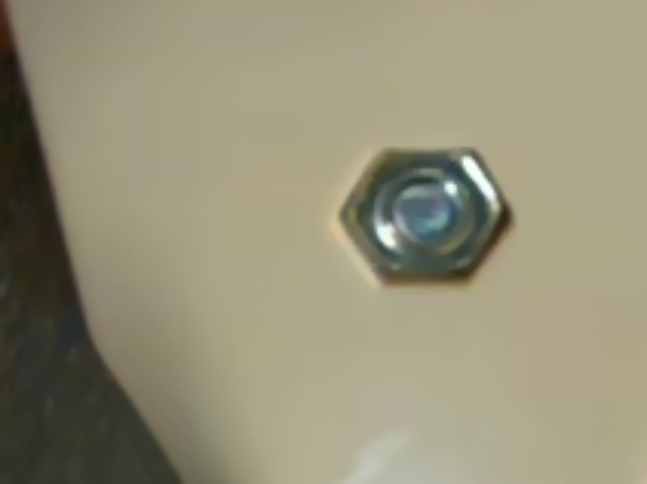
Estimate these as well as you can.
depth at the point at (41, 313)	0.071 metres
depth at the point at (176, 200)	0.052 metres
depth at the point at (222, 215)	0.052 metres
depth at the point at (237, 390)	0.056 metres
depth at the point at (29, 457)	0.078 metres
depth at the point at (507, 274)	0.053 metres
